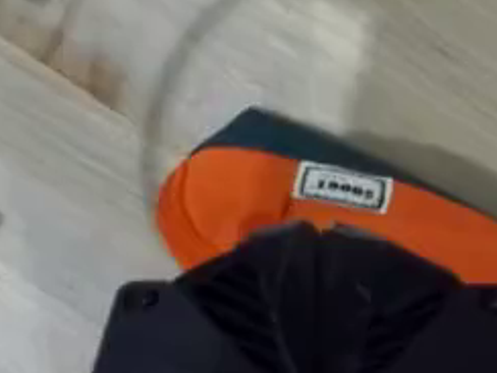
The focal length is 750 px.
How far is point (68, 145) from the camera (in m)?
0.331
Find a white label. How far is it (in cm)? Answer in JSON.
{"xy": [335, 186], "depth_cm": 28.6}
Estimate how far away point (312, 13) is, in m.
0.313
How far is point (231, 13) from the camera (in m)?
0.314
